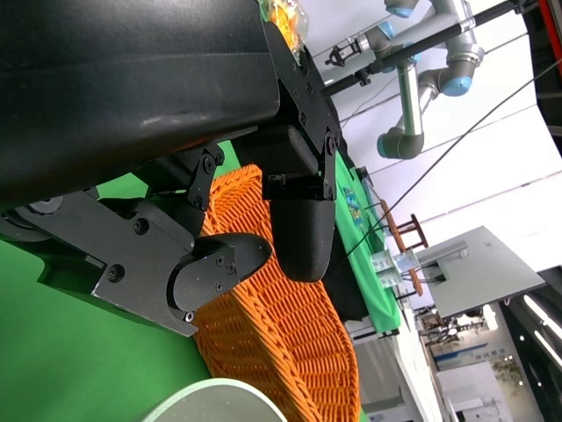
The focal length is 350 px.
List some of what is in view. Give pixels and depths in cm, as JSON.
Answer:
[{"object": "basket", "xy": [273, 344], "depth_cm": 26.1}]

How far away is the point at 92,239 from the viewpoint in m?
0.086

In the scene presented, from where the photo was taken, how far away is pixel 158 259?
10.6cm

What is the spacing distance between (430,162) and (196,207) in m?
1.983

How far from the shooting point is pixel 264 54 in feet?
0.326

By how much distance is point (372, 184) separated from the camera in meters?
1.871

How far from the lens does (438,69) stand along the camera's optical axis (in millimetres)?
1562

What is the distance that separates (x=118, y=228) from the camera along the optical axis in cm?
9.3

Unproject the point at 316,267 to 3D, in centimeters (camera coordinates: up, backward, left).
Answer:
(-2.4, -15.0, -1.3)

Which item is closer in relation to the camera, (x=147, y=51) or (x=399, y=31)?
(x=147, y=51)

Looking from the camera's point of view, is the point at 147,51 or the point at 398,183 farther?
the point at 398,183

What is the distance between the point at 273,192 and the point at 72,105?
0.324 ft

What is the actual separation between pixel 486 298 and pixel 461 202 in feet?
3.031

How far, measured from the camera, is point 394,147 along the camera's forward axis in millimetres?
1485

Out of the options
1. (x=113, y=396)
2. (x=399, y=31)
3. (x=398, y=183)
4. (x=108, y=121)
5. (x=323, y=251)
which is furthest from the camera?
(x=398, y=183)

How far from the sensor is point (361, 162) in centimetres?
197.2

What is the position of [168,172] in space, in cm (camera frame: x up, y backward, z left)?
(1.6, -14.4, 5.0)

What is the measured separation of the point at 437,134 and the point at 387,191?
1.344ft
